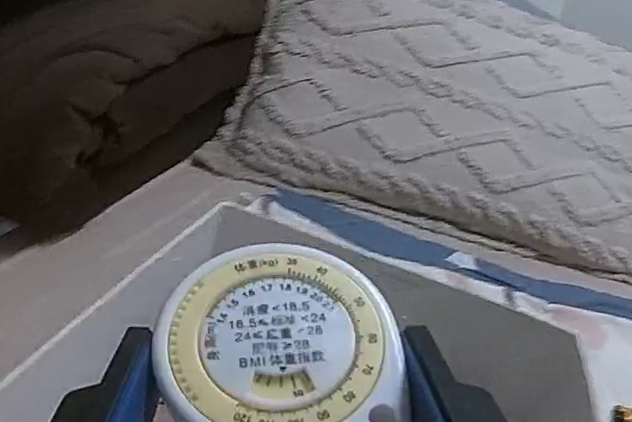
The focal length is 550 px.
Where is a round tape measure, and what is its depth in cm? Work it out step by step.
Location: (278, 366)
Edge pixels: (155, 371), (404, 354)
Size in the image = √((404 − 155)² + (371 − 354)²) = 250 px
True size ≈ 5.0 cm
Distance from the camera = focal length × true size ÷ size in the image = 550 × 5.0 ÷ 250 = 11.0 cm
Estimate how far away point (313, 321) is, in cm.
11.2
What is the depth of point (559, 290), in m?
0.549
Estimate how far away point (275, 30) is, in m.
0.768
